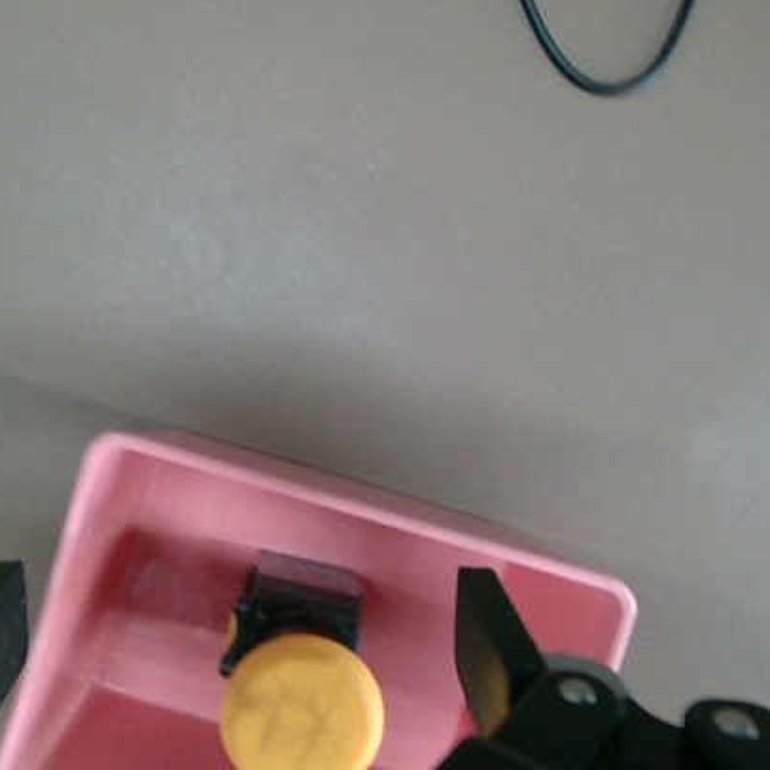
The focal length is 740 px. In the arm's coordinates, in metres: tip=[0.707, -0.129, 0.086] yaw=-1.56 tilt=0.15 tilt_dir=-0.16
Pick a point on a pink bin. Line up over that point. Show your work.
Pink bin: at (175, 509)
Where the gripper would land: (256, 502)
Offset right in the picture ≈ -0.028 m
Offset up in the picture ≈ -0.002 m
Picture right, in the arm's axes = (cos(yaw), sin(yaw)) = (cos(-1.56), sin(-1.56)) = (0.011, -1.000)
Picture up, in the arm's axes = (-sin(yaw), cos(yaw)) = (1.000, 0.011)
Move = offset right * picture right + offset up * picture up = -0.028 * (0.011, -1.000) + (-0.002) * (1.000, 0.011) = (-0.002, 0.028) m
New position = tip + move = (0.707, -0.129) + (-0.002, 0.028) = (0.705, -0.101) m
Length of the move = sqrt((-0.002)^2 + 0.028^2) = 0.028 m
Lined up to begin with (within 0.02 m)? 0.028 >= 0.02, so no
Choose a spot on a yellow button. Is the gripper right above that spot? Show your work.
Yellow button: at (301, 699)
Where the gripper would land: (256, 502)
Offset right in the picture ≈ 0.012 m
Offset up in the picture ≈ -0.029 m
Picture right, in the arm's axes = (cos(yaw), sin(yaw)) = (cos(-1.56), sin(-1.56)) = (0.011, -1.000)
Picture up, in the arm's axes = (-sin(yaw), cos(yaw)) = (1.000, 0.011)
Move = offset right * picture right + offset up * picture up = 0.012 * (0.011, -1.000) + (-0.029) * (1.000, 0.011) = (-0.029, -0.012) m
New position = tip + move = (0.707, -0.129) + (-0.029, -0.012) = (0.678, -0.141) m
Length of the move = sqrt((-0.029)^2 + (-0.012)^2) = 0.031 m
Lined up (within 0.02 m)? 0.031 >= 0.02, so no
